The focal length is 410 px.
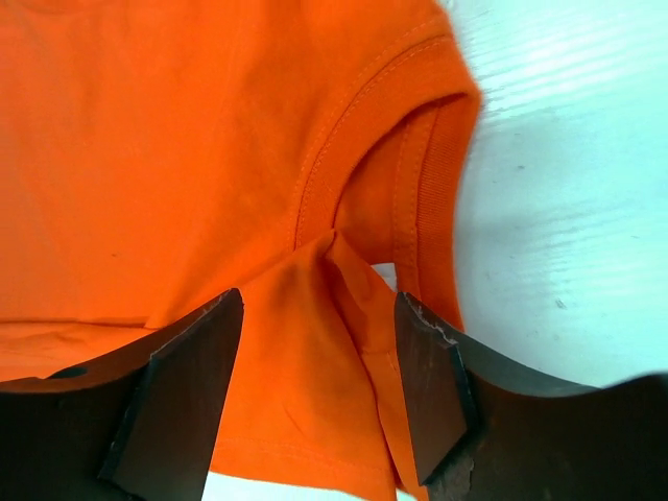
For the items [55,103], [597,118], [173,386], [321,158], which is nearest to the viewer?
[173,386]

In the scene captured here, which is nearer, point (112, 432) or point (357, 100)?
point (112, 432)

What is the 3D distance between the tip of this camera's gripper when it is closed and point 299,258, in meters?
0.040

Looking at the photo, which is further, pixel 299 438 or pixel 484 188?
pixel 299 438

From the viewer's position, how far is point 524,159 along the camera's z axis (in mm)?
155

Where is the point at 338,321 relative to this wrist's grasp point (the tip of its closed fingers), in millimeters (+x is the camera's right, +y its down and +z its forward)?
(8, 13, 37)

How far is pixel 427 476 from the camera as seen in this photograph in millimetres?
101

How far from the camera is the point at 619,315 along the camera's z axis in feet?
0.510

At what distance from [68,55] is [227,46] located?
0.108 m

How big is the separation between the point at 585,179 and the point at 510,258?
0.039 metres

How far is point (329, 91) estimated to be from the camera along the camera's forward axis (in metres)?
0.170

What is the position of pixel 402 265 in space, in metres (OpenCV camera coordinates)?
(0.031, 0.004, 0.184)

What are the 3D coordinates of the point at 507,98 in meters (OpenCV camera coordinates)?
(0.065, -0.059, 0.152)

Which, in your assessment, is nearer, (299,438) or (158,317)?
(299,438)

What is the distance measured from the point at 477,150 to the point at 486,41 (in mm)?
39

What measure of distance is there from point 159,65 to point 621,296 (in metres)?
0.232

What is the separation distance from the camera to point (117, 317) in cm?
27.1

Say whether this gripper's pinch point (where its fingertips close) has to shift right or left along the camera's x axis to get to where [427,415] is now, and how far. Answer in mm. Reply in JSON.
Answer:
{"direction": "right", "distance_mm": 29}

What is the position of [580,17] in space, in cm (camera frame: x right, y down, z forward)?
(8.4, -8.1, 13.7)

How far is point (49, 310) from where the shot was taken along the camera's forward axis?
298 millimetres

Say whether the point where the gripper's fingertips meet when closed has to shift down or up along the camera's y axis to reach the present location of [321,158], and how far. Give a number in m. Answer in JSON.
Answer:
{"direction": "up", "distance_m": 0.060}

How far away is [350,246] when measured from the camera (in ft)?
0.610

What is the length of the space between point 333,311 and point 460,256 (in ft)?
0.201

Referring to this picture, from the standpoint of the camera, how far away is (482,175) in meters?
0.162

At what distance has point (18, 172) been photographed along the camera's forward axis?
27.1cm

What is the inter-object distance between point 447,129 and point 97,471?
152 millimetres

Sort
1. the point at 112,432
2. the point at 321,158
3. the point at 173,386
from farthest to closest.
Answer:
the point at 321,158, the point at 173,386, the point at 112,432
